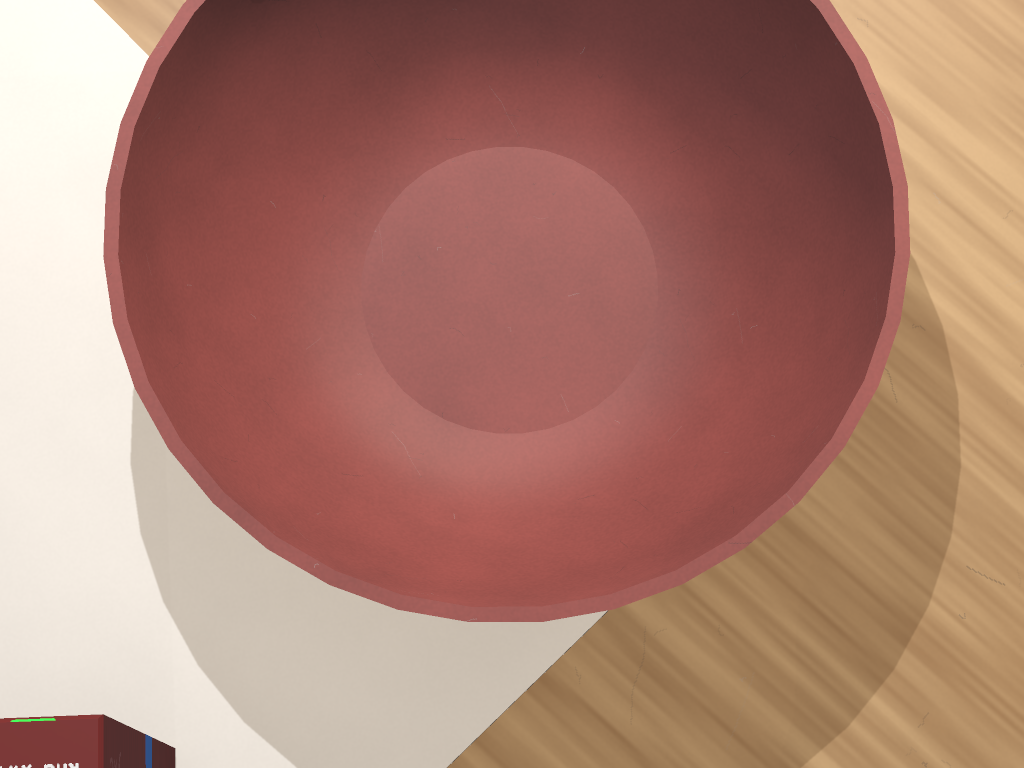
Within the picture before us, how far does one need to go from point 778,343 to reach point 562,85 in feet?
0.257

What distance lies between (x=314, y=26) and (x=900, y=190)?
0.433 feet

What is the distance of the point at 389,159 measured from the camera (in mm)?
535

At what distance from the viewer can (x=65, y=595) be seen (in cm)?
52.0

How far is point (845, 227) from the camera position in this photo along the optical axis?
0.498 meters

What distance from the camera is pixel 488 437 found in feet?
1.713

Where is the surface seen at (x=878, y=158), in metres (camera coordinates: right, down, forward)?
(0.074, -0.046, 0.484)

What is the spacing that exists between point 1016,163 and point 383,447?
0.516 feet

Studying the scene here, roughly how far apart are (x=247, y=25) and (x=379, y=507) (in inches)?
4.15

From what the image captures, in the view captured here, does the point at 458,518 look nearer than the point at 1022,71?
Yes

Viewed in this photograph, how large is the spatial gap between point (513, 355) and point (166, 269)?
0.080 meters

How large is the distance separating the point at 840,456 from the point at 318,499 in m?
0.117

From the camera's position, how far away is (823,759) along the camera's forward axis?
0.512 metres

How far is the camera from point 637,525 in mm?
498

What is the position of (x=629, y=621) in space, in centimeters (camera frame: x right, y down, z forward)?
(2.6, 5.2, 51.9)

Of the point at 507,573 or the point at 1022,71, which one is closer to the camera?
the point at 507,573

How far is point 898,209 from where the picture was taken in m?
0.478

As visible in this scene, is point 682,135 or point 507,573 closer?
point 507,573

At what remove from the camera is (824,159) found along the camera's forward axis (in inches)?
19.82

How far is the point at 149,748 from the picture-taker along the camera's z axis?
478mm

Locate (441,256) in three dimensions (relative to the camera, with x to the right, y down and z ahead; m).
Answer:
(-0.016, -0.028, 0.532)
